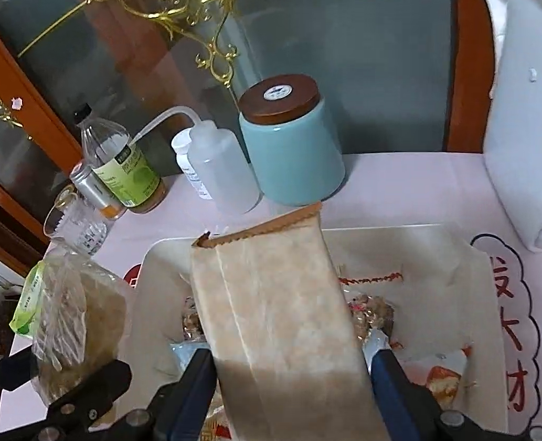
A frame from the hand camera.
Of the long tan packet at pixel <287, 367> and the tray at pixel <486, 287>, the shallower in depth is the long tan packet.
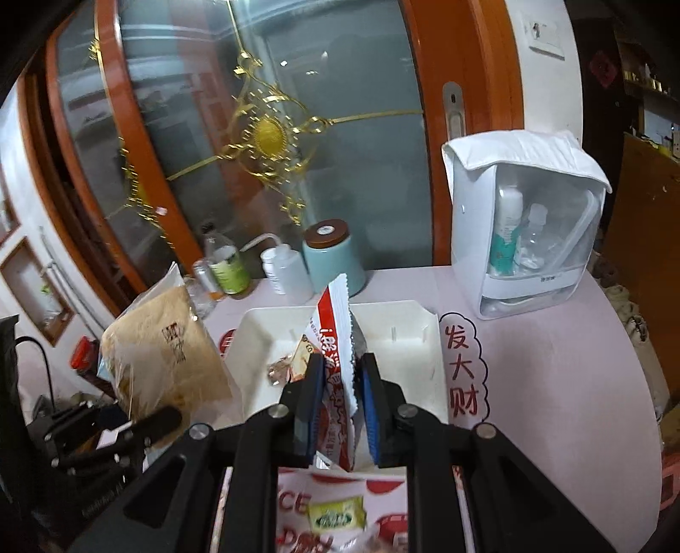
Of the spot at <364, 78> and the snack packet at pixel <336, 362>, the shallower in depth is the snack packet at pixel <336, 362>.
